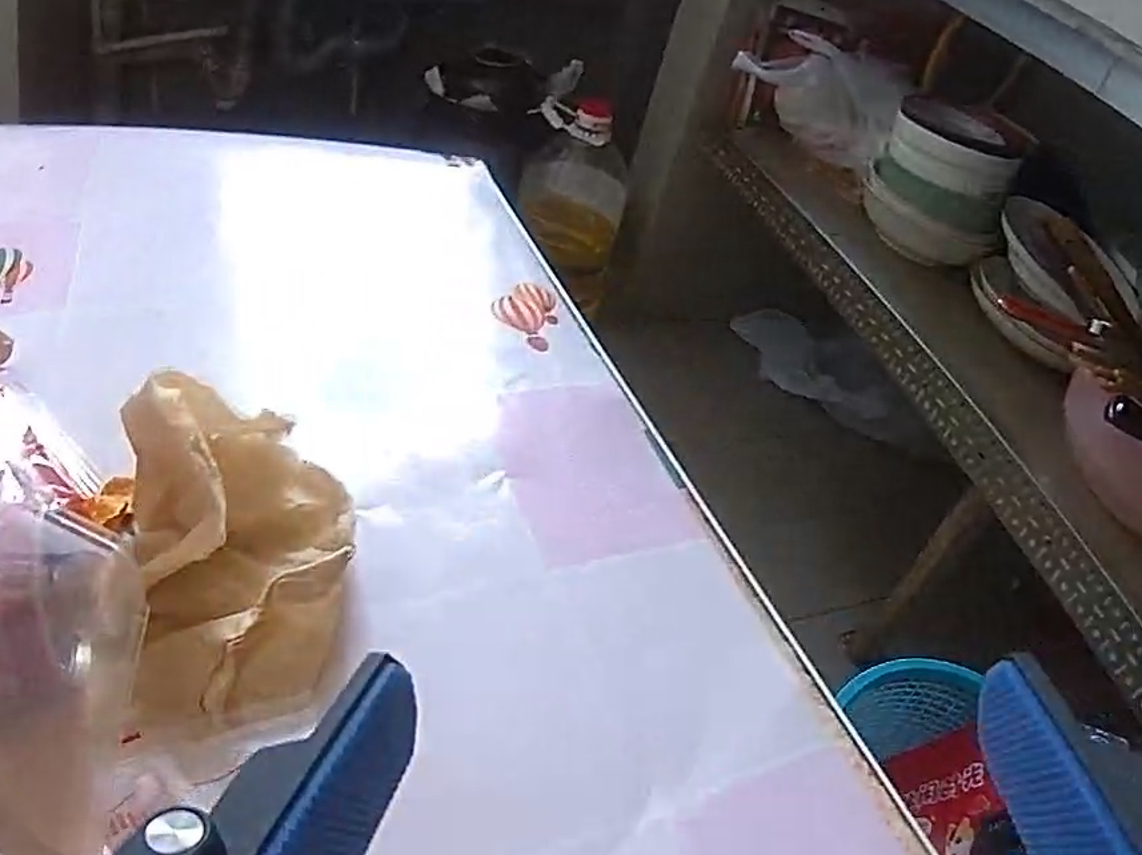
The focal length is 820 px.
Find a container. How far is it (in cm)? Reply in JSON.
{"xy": [572, 195], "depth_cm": 108.9}
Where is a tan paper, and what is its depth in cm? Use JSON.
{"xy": [209, 609], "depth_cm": 22.2}
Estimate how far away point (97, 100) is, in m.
1.170
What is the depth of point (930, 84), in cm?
108.4
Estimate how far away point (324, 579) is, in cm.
24.4
